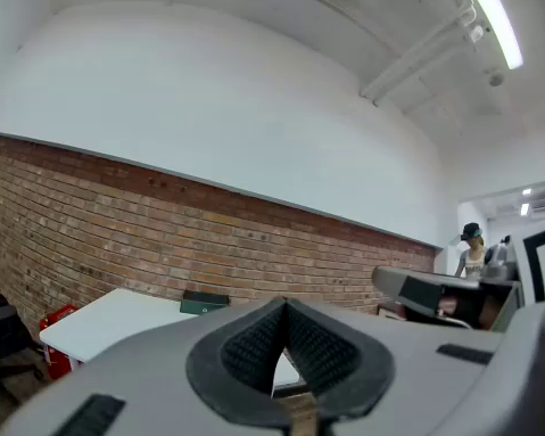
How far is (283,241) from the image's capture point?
3.743 ft

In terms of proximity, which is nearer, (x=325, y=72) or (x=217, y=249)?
(x=217, y=249)

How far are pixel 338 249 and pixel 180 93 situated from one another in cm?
156.0

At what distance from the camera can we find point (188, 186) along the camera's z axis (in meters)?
0.977

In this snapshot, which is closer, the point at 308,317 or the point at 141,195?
the point at 308,317

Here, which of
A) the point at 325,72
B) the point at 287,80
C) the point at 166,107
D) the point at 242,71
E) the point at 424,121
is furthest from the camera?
the point at 424,121

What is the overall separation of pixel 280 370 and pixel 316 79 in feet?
6.933

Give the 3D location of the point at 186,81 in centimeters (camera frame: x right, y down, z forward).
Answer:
(-58.0, -88.4, 88.3)

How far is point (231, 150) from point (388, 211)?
4.504 ft

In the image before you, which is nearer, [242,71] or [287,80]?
[242,71]

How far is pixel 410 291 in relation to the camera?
0.352 ft

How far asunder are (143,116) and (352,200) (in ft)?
4.865

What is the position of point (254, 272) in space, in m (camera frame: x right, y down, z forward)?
(-0.116, 0.343, 1.052)

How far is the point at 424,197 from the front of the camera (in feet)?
5.420

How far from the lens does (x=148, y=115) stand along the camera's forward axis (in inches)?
31.37

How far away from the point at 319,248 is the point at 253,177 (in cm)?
69.7

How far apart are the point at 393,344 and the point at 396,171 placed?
1951mm

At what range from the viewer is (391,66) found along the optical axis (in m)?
1.091

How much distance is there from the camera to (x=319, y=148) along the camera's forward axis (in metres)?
1.155

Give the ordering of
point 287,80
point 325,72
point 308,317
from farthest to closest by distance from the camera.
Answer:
point 325,72, point 287,80, point 308,317

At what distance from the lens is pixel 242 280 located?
102.1cm

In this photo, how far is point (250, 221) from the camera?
1.082 meters

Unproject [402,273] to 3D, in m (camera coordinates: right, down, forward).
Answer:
(0.106, 0.047, 0.116)
